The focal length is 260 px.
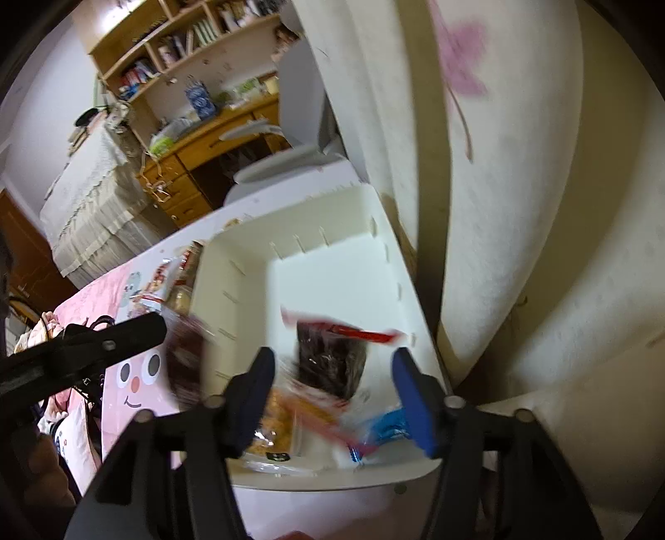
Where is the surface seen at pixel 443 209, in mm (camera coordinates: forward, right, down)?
(215, 103, -72)

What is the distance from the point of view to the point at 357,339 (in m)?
0.279

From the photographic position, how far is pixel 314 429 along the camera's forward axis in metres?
0.220

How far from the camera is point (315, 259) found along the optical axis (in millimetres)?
369

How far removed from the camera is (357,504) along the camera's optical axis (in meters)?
0.188

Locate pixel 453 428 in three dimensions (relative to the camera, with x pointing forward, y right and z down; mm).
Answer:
(65, 38, 45)

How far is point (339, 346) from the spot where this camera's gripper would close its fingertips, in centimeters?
14.0

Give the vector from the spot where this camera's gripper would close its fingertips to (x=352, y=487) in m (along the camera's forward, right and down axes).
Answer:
(0.005, 0.011, 0.101)

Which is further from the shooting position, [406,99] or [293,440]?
[293,440]

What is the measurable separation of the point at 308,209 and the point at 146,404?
421 millimetres

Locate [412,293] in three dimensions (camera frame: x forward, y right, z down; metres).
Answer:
(0.207, 0.066, 0.006)

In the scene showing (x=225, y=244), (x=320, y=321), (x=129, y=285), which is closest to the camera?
(x=320, y=321)

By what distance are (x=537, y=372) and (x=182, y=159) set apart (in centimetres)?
157.3

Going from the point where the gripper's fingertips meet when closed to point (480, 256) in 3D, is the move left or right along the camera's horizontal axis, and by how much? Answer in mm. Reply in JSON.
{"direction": "right", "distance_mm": 63}

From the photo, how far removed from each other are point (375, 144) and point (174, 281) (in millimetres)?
377

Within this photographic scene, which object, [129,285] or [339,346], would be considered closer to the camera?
[339,346]

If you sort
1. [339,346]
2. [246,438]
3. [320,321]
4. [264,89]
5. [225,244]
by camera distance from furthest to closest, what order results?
[264,89] → [225,244] → [320,321] → [339,346] → [246,438]

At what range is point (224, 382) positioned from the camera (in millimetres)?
279

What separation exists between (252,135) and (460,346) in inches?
51.43

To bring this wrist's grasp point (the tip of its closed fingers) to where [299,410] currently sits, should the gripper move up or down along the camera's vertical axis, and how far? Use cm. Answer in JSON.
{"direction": "down", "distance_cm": 8.4}

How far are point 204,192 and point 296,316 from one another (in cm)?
138.2

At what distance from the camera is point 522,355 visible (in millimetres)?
188

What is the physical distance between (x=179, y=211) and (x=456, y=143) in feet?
5.594

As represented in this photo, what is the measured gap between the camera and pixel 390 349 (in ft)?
0.874

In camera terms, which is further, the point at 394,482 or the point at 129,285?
the point at 129,285

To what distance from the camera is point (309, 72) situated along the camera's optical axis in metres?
0.557

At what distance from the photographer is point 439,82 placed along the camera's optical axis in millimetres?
108
